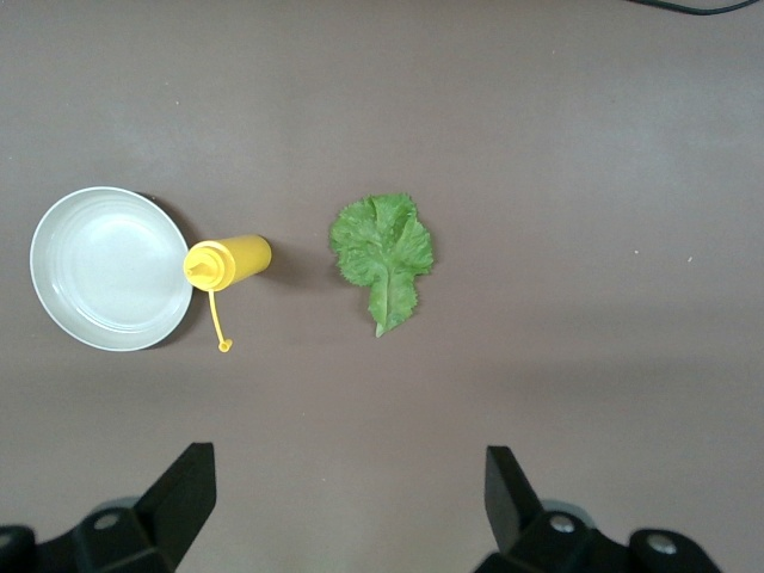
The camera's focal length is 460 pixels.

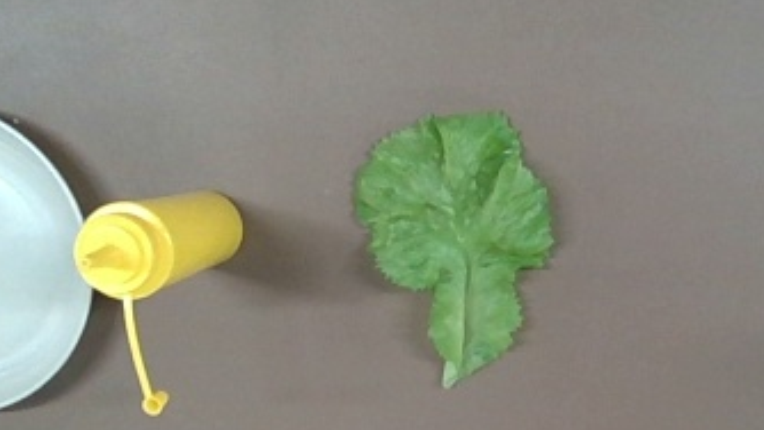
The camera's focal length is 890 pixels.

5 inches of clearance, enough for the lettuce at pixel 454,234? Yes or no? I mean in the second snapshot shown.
yes
